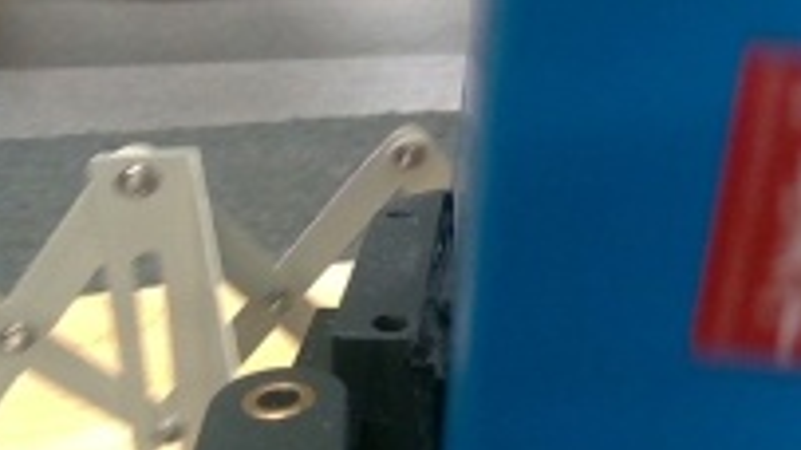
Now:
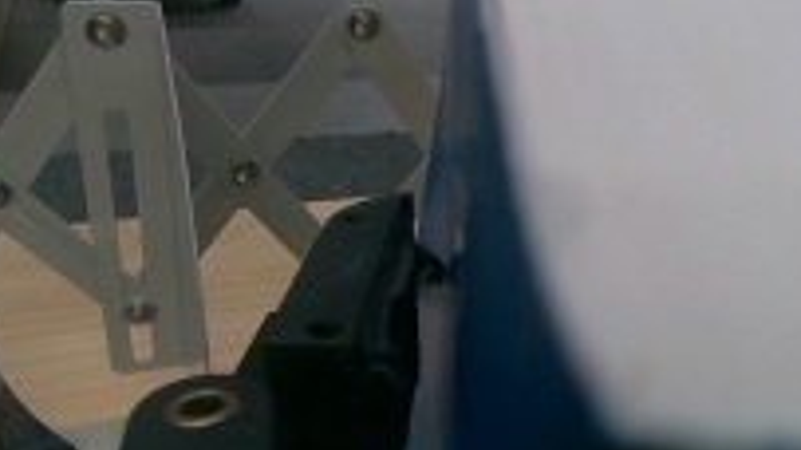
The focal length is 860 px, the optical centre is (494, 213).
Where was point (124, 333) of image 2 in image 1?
out of view
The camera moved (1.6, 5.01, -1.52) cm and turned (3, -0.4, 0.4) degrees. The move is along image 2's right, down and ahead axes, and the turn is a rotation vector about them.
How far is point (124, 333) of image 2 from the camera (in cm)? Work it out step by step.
Match in image 1: out of view, so can't triangulate
Estimated depth ≈ 27.9 cm
